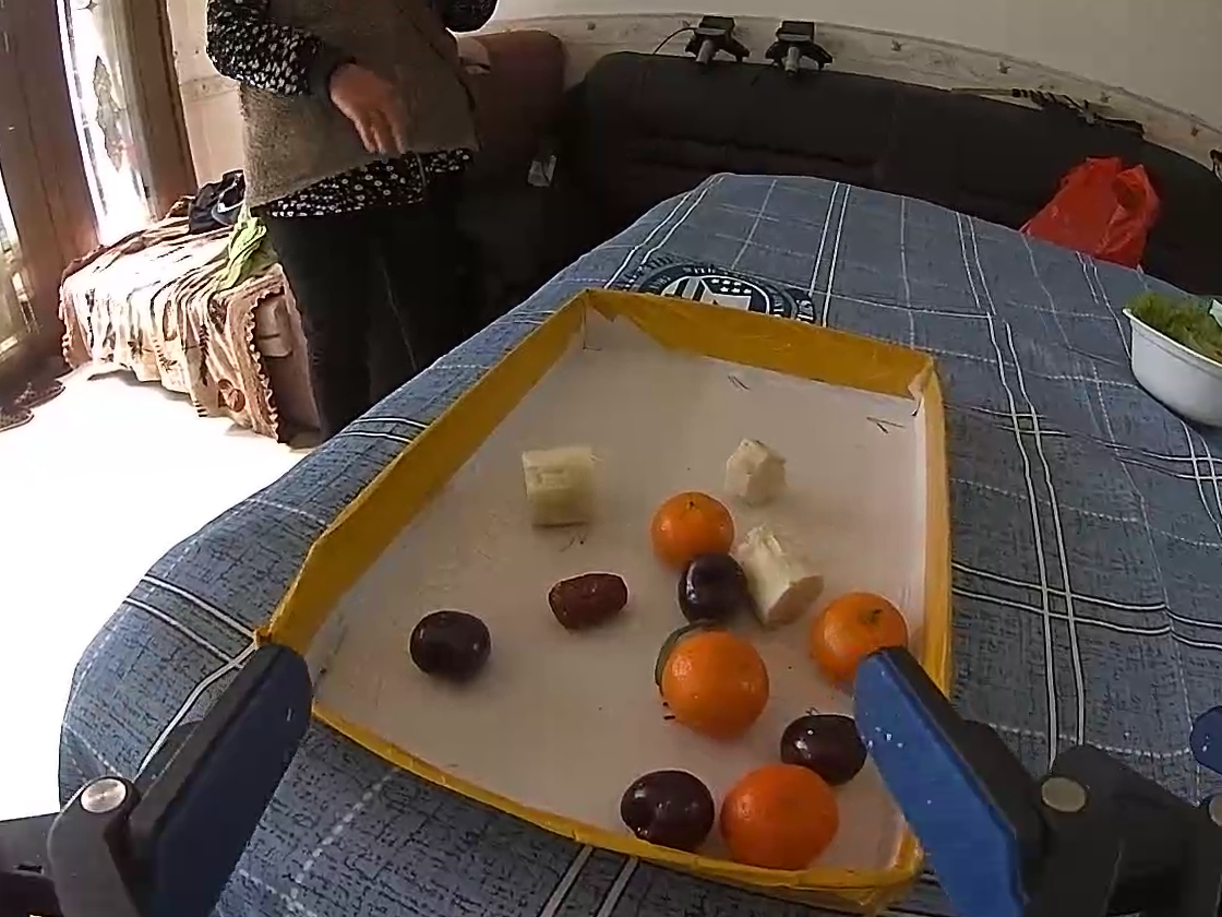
1. Next, the distance between the red bag @ (1105, 206) and the dark plum @ (451, 645). Tell me briefly.
The distance is about 127.0cm.
2. Could you tell me the width of the dark plum @ (451, 645)? Tell me briefly.
About 2.9cm across.
3. Tell me the distance between the camera and the whole yellow-rimmed tray. Tell me briefly.
Its depth is about 40.8cm.
